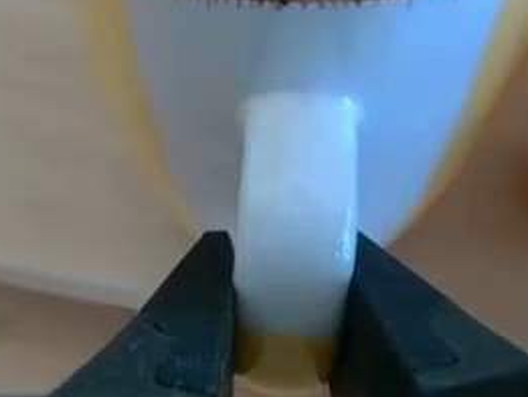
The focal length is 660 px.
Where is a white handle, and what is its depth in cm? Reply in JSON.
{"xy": [294, 244], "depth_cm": 8.7}
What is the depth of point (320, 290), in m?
0.084
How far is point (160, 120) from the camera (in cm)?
11.2
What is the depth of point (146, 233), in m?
0.181
